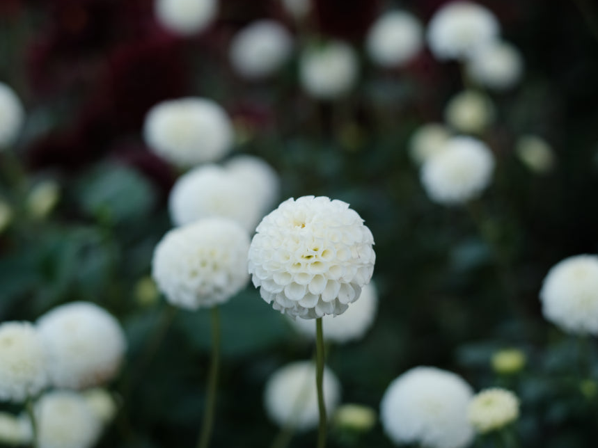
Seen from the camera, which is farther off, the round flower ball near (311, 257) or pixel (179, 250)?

pixel (179, 250)

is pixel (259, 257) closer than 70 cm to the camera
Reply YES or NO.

YES

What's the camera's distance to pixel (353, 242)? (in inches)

16.5 in

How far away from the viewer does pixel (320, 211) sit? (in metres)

0.427 m

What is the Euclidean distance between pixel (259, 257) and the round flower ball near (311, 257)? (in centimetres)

2.1 cm

